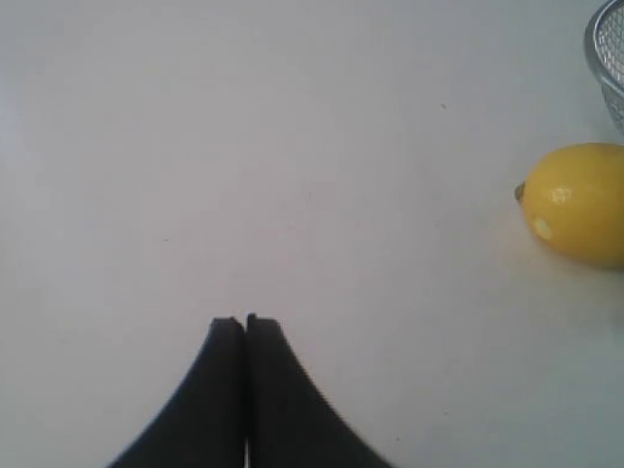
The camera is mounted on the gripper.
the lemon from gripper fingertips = 8.1 inches
